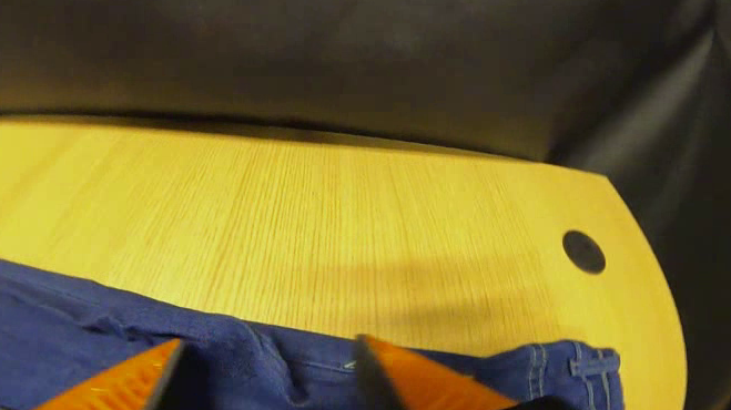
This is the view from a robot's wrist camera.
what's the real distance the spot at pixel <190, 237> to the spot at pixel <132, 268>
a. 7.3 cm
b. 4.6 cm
b. 4.6 cm
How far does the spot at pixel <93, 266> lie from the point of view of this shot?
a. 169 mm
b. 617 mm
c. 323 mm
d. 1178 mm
a. 169 mm
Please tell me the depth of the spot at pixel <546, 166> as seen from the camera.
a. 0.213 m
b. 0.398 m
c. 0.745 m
b. 0.398 m
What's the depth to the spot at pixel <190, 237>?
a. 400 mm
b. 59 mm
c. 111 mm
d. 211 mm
d. 211 mm
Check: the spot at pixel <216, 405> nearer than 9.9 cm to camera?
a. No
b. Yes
a. No
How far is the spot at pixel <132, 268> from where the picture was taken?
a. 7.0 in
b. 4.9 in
a. 7.0 in
